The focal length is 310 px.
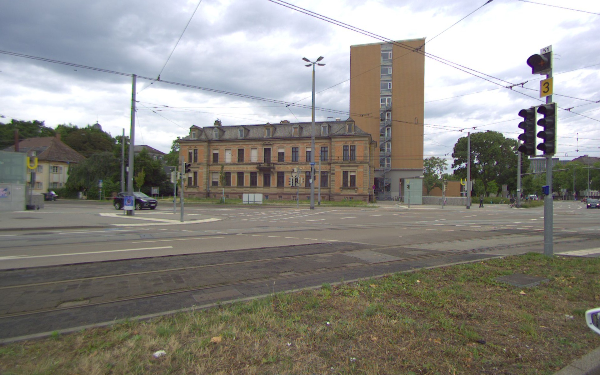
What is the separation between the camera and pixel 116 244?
8.54m

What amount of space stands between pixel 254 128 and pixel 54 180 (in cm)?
4284

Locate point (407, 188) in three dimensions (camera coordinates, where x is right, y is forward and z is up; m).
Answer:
(17.58, 51.31, 0.26)

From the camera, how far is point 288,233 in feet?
36.3

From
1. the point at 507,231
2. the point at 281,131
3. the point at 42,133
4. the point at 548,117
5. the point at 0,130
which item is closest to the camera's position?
the point at 548,117

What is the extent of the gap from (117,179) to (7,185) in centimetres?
3845

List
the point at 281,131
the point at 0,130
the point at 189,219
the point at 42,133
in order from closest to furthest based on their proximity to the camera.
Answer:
1. the point at 189,219
2. the point at 281,131
3. the point at 0,130
4. the point at 42,133

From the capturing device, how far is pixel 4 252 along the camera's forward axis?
23.7 feet

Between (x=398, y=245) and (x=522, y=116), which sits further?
(x=398, y=245)

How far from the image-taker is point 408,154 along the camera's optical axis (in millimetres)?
75095

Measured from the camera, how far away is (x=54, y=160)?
62172mm

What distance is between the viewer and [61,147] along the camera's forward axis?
66.1m

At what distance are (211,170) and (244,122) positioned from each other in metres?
10.8

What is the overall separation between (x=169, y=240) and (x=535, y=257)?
9460 mm

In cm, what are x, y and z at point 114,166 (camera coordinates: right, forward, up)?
(-3569, 5858, 433)

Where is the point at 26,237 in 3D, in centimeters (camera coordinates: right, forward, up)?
(-884, 985, -147)

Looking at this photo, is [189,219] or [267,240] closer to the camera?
[267,240]

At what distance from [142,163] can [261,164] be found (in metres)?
24.9

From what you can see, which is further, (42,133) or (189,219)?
(42,133)

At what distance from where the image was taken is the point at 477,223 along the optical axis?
16213 mm

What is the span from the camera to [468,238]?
416 inches

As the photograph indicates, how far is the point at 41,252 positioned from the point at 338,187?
4577cm

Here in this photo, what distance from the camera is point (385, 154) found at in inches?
3014
